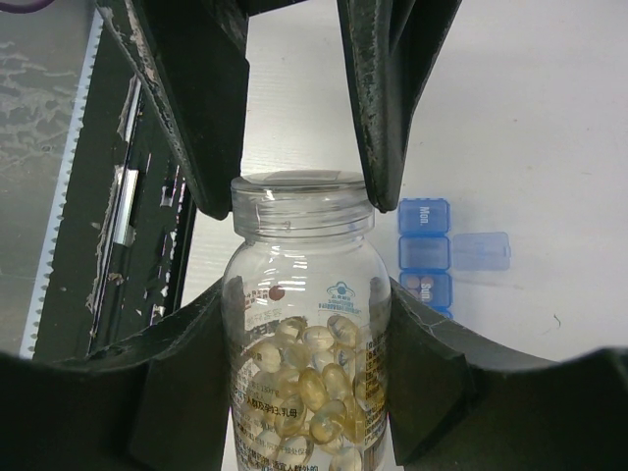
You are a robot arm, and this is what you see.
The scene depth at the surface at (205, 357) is 3.6 in.
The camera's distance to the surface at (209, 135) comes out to 4.2 in.
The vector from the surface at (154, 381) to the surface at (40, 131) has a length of 16.0 in.
